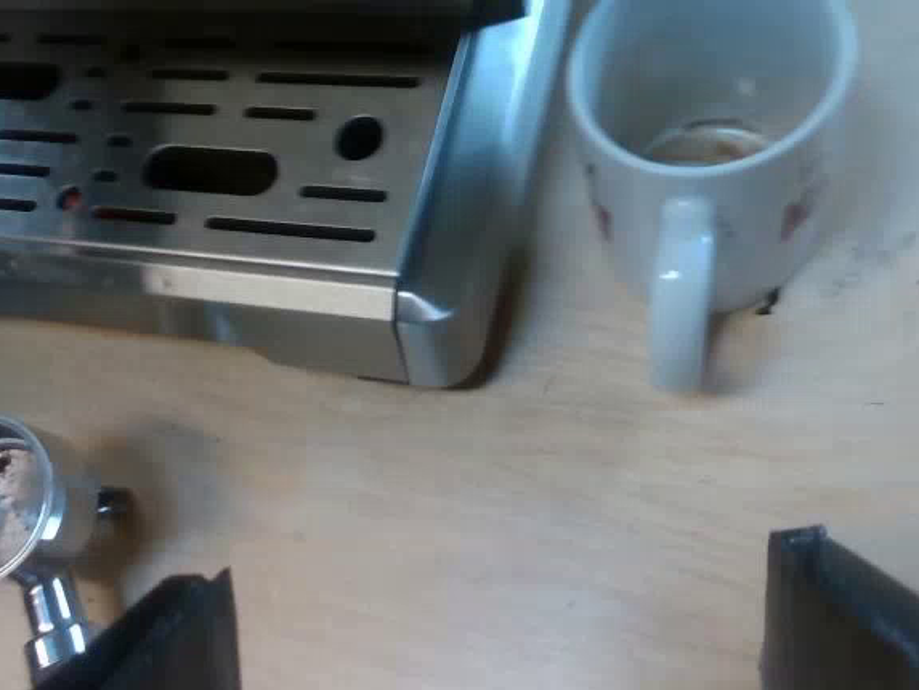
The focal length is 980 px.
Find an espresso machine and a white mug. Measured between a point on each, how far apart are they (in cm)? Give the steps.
Espresso machine: at (287, 180), depth ≈ 35.8 cm
White mug: at (708, 103), depth ≈ 36.3 cm
Offset in the image plane ≈ 15.7 cm
Depth offset = 36.3 − 35.8 = 0.5 cm
Distance = √(offset in the image plane² + depth offset²) = √(15.7² + 0.5²) = 15.7 cm
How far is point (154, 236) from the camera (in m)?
0.363
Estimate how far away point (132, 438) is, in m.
0.401
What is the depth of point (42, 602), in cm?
34.3
